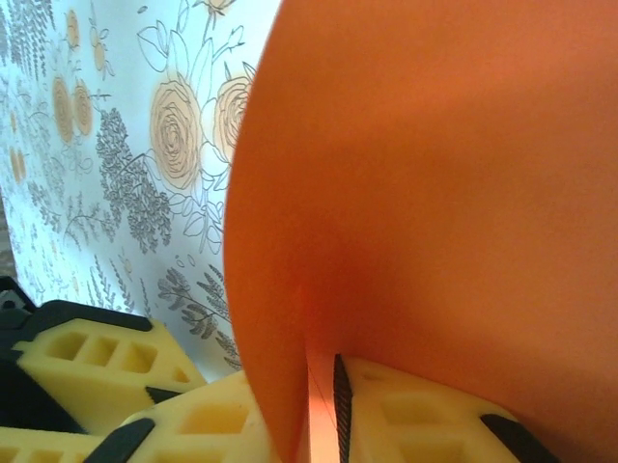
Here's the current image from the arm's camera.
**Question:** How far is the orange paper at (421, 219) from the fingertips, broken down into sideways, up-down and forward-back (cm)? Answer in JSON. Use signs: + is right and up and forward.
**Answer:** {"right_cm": 1.8, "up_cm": 4.5, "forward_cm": -0.9}

